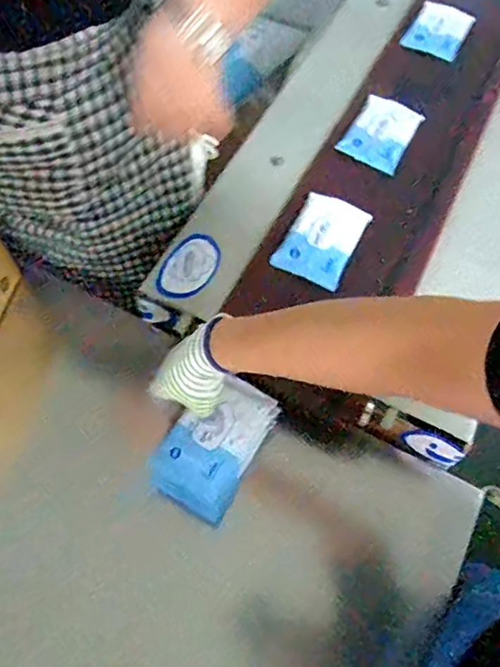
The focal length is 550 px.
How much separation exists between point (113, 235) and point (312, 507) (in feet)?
1.792

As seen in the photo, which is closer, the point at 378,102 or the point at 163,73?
the point at 163,73

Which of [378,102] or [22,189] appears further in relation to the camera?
[378,102]

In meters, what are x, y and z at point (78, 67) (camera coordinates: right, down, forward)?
(-0.185, -0.285, 0.593)

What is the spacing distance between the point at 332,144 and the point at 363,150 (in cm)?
5.0

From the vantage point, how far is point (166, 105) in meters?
0.682

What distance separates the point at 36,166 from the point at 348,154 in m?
0.463

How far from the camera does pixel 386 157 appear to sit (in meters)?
0.848

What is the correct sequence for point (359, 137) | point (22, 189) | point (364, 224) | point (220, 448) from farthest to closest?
point (359, 137), point (364, 224), point (22, 189), point (220, 448)

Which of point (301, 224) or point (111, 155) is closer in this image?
point (111, 155)

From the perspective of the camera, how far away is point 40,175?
2.178ft

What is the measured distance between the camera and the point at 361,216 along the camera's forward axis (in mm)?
781

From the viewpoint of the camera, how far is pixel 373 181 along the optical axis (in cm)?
86.5

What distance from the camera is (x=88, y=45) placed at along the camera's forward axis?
1.909 ft

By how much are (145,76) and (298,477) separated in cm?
65.5

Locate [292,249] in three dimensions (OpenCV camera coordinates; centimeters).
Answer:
(5.6, -11.2, 73.3)

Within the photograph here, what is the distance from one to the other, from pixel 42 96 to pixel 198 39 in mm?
210

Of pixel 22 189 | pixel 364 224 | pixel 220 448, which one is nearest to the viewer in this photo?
pixel 220 448

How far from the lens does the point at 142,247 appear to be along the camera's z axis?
2.651 ft

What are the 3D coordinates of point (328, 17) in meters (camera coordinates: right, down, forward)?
(0.220, -0.886, 1.544)

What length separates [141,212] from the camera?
2.489ft

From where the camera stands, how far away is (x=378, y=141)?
866 millimetres

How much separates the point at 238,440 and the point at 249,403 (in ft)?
0.145
